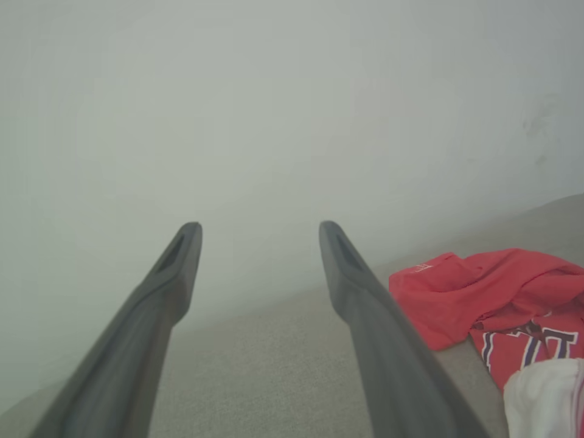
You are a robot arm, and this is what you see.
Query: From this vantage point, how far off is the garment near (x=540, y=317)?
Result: 27.8cm
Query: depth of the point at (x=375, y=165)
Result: 60.4cm
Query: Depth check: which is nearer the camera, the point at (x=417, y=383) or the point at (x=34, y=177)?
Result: the point at (x=417, y=383)
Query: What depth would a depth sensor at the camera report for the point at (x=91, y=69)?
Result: 42.5cm
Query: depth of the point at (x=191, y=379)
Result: 34.1cm
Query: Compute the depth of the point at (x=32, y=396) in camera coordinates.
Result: 38.6cm
